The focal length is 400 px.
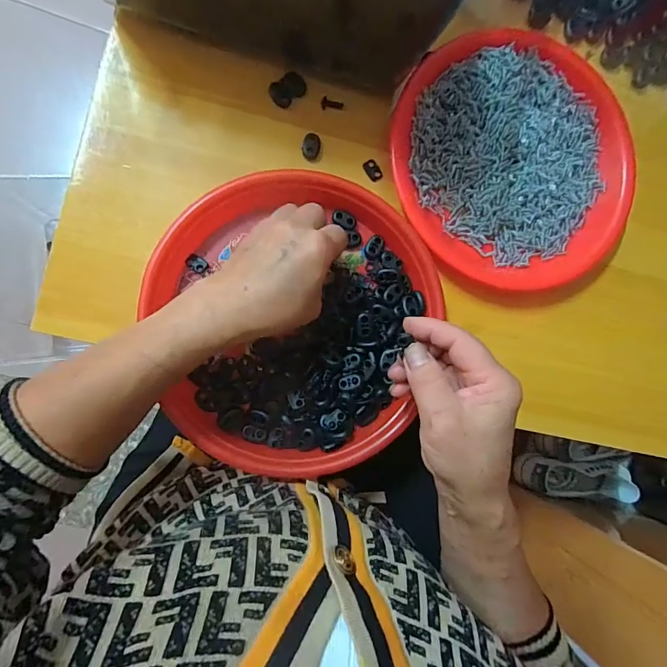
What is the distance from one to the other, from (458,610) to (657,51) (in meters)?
0.53

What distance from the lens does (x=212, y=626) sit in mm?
184

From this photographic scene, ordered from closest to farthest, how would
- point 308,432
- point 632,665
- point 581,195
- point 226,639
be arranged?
point 226,639 → point 308,432 → point 581,195 → point 632,665

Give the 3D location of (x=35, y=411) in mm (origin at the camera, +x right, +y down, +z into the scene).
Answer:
(-168, 44, 229)

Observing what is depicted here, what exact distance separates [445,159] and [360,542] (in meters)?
0.32

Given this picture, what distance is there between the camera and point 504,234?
0.37 meters

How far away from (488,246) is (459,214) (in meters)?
0.04

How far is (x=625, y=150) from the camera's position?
14.78 inches

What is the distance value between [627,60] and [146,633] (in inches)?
23.31

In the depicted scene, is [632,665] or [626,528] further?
[626,528]

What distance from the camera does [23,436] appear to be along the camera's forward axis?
0.731 feet

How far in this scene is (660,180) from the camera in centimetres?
43.5

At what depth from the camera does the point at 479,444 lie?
23.1 cm

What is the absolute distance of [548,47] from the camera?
36.5 centimetres

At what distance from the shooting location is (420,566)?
0.25 m

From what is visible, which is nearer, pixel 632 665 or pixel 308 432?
pixel 308 432

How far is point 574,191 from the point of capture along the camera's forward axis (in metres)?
0.38

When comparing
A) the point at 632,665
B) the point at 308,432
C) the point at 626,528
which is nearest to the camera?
the point at 308,432

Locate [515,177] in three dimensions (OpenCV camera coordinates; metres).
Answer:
(0.163, -0.140, 0.362)

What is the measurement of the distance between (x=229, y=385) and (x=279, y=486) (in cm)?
9.0

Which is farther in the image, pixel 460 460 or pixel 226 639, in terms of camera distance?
pixel 460 460

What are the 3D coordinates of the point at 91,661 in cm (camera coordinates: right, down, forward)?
(-10.0, 13.6, 16.8)

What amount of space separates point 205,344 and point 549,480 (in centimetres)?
81.5
